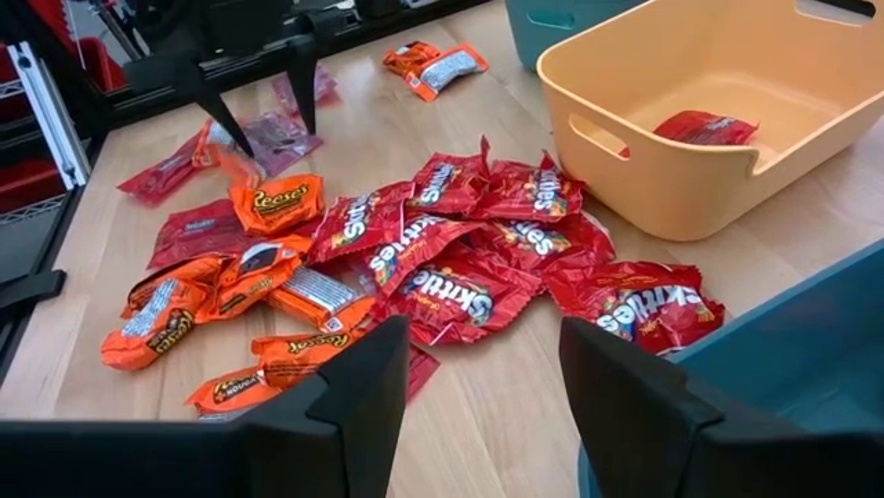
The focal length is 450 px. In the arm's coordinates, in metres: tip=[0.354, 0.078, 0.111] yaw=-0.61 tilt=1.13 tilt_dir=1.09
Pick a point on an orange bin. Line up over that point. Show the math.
Orange bin: at (760, 62)
Spot straight below the gripper: (538, 479)
Gap right in the image ~ 0.206 m
Gap up in the image ~ 0.274 m
Image right, in the arm's axes = (cos(yaw), sin(yaw)) = (cos(-0.61), sin(-0.61)) = (0.820, -0.573)
Image up, in the arm's axes = (-sin(yaw), cos(yaw)) = (0.573, 0.820)
Move = gap right * image right + gap up * image up = 0.206 * (0.820, -0.573) + 0.274 * (0.573, 0.820) = (0.326, 0.107) m
Target = tip + move = (0.354, 0.078) + (0.326, 0.107) = (0.680, 0.185) m
Distance to move = sqrt(0.326**2 + 0.107**2) = 0.343 m
Lined up before moving (within 0.02 m)? 0.343 >= 0.02, so no
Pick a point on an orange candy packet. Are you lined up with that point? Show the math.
Orange candy packet: at (293, 354)
Spot straight below the gripper: (538, 479)
Gap right in the image ~ -0.110 m
Gap up in the image ~ 0.055 m
Image right, in the arm's axes = (cos(yaw), sin(yaw)) = (cos(-0.61), sin(-0.61)) = (0.820, -0.573)
Image up, in the arm's axes = (-sin(yaw), cos(yaw)) = (0.573, 0.820)
Move = gap right * image right + gap up * image up = -0.110 * (0.820, -0.573) + 0.055 * (0.573, 0.820) = (-0.059, 0.108) m
Target = tip + move = (0.354, 0.078) + (-0.059, 0.108) = (0.295, 0.186) m
Distance to move = sqrt((-0.059)**2 + 0.108**2) = 0.123 m
Lined up (within 0.02 m)? 0.123 >= 0.02, so no
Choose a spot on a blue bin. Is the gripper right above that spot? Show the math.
Blue bin: at (547, 21)
Spot straight below the gripper: (538, 479)
Gap right in the image ~ 0.059 m
Gap up in the image ~ 0.331 m
Image right, in the arm's axes = (cos(yaw), sin(yaw)) = (cos(-0.61), sin(-0.61)) = (0.820, -0.573)
Image up, in the arm's axes = (-sin(yaw), cos(yaw)) = (0.573, 0.820)
Move = gap right * image right + gap up * image up = 0.059 * (0.820, -0.573) + 0.331 * (0.573, 0.820) = (0.238, 0.238) m
Target = tip + move = (0.354, 0.078) + (0.238, 0.238) = (0.592, 0.316) m
Distance to move = sqrt(0.238**2 + 0.238**2) = 0.337 m
Lined up (within 0.02 m)? 0.337 >= 0.02, so no
